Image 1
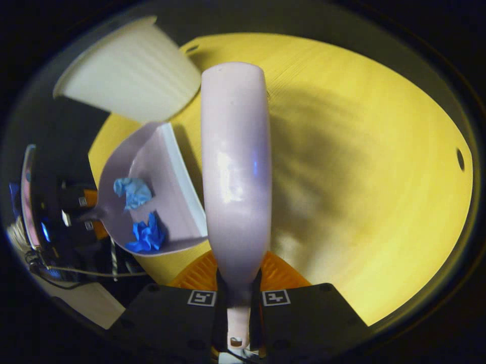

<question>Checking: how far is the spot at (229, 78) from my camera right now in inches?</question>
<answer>3.1</answer>
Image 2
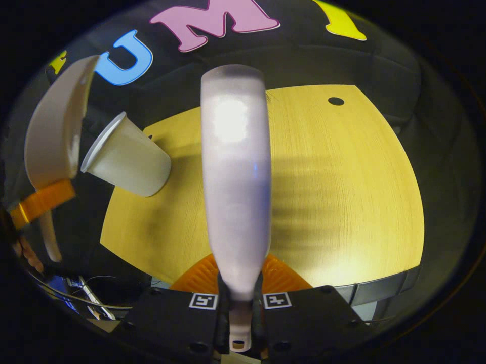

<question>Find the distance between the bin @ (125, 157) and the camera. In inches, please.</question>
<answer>12.9</answer>
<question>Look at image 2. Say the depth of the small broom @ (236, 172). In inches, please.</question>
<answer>3.6</answer>
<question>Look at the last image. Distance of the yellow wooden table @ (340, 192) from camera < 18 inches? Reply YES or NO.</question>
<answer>YES.</answer>
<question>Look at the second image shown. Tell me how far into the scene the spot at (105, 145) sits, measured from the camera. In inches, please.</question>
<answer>10.4</answer>
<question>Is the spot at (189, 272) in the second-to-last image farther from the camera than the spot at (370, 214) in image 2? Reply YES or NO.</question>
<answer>NO.</answer>
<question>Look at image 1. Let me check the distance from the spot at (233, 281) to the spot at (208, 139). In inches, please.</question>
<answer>4.0</answer>
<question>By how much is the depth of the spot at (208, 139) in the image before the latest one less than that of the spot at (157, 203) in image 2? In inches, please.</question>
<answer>14.0</answer>
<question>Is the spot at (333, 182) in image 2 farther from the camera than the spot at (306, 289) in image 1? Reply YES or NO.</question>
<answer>YES.</answer>
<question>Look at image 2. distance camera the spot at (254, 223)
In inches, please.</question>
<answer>3.8</answer>
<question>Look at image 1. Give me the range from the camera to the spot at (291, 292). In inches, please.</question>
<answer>2.5</answer>
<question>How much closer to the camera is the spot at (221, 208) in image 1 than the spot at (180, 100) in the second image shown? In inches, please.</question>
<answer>21.2</answer>
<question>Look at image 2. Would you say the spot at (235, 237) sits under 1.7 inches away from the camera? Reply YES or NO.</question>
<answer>NO.</answer>
